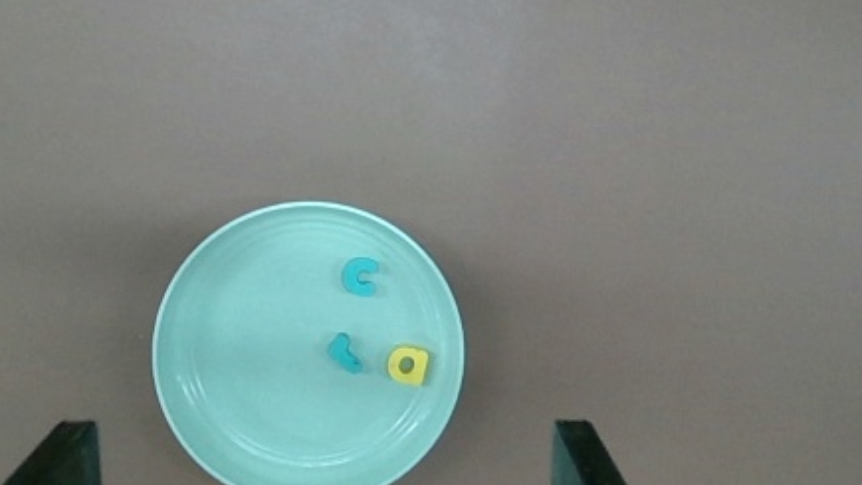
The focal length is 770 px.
Operator: Tell the distance of the fingers tips to the plate seen at (266, 321). I need it in metres. Round it. Use a full sentence.
Robot: From the end effector fingertips to the plate seen at (266, 321) it is 0.35 m.
